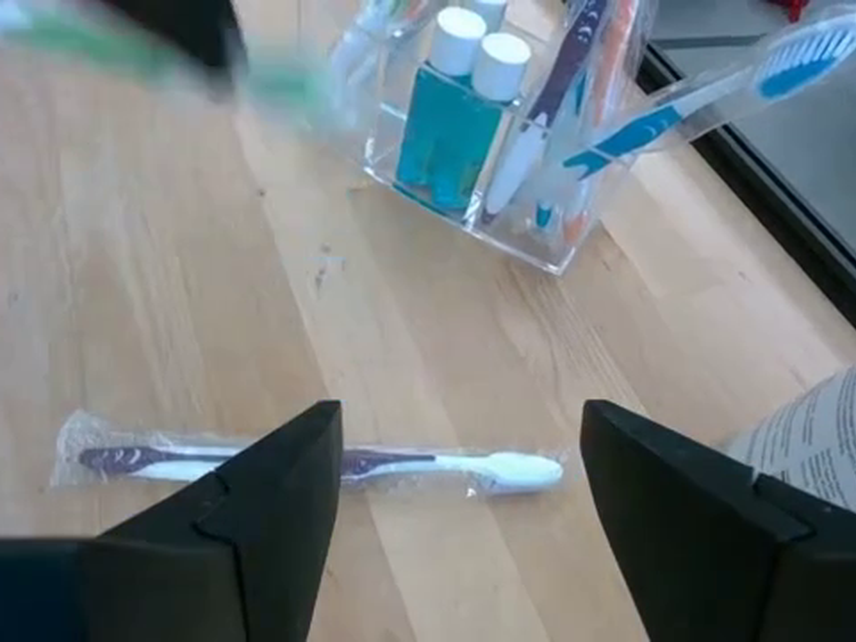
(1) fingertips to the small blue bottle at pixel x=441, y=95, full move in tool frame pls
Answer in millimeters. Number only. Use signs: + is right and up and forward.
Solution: (5, 61, 191)
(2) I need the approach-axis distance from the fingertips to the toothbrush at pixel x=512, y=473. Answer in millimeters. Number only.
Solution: 95
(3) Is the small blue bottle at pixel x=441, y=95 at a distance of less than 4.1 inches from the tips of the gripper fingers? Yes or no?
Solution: no
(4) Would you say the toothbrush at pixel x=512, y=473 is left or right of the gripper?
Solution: right
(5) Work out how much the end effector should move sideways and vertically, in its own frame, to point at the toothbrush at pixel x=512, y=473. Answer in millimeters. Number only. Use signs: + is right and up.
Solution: (31, -79)
